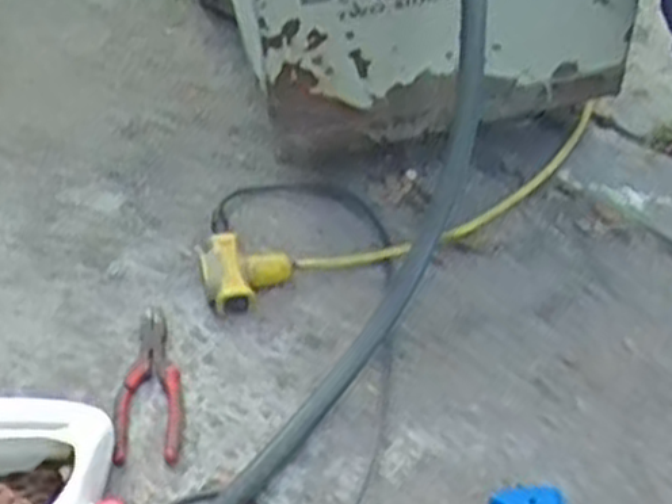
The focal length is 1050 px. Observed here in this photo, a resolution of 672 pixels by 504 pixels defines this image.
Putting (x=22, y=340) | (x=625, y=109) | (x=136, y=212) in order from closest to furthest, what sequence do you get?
(x=22, y=340)
(x=136, y=212)
(x=625, y=109)

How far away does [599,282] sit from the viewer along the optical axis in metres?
1.109

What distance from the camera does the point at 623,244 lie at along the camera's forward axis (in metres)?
1.137

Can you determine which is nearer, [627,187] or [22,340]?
[22,340]

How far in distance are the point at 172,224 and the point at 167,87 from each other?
0.807 feet

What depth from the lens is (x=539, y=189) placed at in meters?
1.176

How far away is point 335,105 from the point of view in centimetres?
106.6

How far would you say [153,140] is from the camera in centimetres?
125.0

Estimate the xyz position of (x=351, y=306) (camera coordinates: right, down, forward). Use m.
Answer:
(0.016, 0.056, 1.076)

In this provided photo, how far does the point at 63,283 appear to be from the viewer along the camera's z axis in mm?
1099

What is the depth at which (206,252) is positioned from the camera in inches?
43.02

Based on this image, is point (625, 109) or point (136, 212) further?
point (625, 109)

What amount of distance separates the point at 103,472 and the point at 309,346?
0.248m

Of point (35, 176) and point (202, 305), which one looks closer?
point (202, 305)

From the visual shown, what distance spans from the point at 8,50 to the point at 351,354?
0.694 meters

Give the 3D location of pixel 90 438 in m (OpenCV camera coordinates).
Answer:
(-0.215, 0.163, 0.901)

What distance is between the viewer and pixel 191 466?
946 millimetres

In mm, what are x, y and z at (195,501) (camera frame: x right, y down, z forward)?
(-125, 224, 926)

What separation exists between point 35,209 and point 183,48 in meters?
0.325

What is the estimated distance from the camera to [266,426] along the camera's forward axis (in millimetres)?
975

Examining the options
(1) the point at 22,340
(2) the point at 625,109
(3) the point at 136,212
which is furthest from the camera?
(2) the point at 625,109

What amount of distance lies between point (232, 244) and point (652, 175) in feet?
1.583

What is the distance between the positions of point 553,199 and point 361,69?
279 mm
